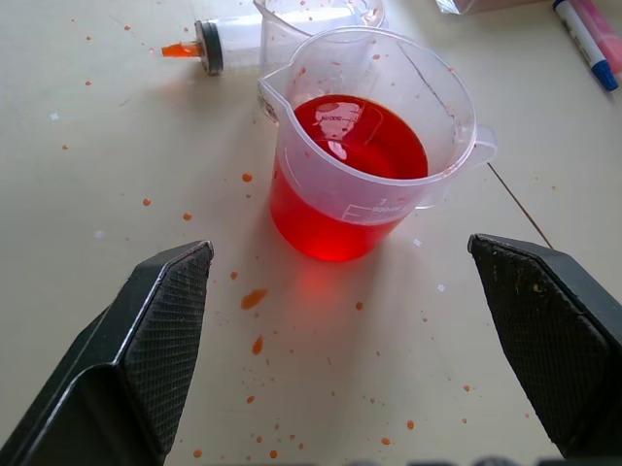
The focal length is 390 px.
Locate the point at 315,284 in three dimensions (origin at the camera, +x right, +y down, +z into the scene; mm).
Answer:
(7, 32, 232)

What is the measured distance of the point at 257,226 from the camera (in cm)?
24.0

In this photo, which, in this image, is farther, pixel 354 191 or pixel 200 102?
pixel 200 102

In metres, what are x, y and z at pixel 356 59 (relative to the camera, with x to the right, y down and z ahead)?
(0.027, -0.088, 0.201)

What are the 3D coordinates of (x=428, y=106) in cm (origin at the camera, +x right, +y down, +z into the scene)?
(6.5, -6.5, 20.4)

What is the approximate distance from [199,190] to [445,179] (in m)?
0.149

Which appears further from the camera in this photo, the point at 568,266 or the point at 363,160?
the point at 363,160

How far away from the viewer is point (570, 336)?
0.213ft

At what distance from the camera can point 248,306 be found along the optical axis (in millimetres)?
220

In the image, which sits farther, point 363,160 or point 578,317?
point 363,160

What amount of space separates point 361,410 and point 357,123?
0.521 ft

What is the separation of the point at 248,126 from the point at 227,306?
0.124 m

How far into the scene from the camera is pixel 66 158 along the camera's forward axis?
0.770 feet

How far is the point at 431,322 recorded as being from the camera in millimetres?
235

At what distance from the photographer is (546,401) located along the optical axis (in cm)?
7.2

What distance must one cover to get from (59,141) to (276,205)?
141 millimetres

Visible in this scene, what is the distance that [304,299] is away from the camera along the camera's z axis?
0.227 m

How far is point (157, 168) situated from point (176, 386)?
0.195 m

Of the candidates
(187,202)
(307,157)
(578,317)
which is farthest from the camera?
(187,202)

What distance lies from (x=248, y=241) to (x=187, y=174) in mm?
59

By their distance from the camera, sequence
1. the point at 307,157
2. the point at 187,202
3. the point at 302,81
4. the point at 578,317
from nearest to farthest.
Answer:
1. the point at 578,317
2. the point at 307,157
3. the point at 302,81
4. the point at 187,202

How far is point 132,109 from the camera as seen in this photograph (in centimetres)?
25.8

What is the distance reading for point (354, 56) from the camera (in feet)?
0.655
